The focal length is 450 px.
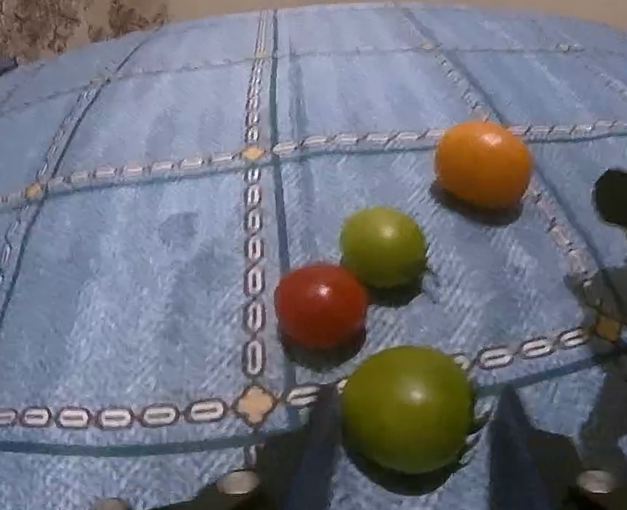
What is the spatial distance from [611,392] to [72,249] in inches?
8.75

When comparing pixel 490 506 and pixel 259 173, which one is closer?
pixel 490 506

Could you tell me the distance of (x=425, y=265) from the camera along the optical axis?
151 mm

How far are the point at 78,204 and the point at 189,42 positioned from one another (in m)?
0.219

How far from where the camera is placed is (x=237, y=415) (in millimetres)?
129

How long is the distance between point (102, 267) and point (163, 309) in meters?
0.040

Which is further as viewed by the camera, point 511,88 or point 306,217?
point 511,88

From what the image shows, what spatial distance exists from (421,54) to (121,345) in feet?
0.912

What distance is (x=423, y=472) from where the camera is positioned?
0.331 feet

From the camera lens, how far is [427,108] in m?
0.242

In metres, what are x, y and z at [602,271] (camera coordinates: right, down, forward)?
(0.116, 0.005, 0.154)

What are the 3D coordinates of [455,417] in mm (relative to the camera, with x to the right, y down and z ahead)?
(33, 39, 98)

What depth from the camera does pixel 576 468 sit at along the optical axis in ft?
0.229

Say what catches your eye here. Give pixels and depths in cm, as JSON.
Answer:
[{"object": "red tomato", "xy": [320, 304], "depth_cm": 12.9}, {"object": "orange-coloured tomato", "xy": [482, 164], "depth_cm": 16.6}, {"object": "small green tomato", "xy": [384, 246], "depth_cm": 14.5}]

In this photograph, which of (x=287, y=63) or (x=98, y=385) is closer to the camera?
(x=98, y=385)

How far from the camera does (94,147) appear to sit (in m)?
0.235

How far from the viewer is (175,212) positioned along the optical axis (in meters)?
0.194

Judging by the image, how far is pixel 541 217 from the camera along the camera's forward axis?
0.177 meters
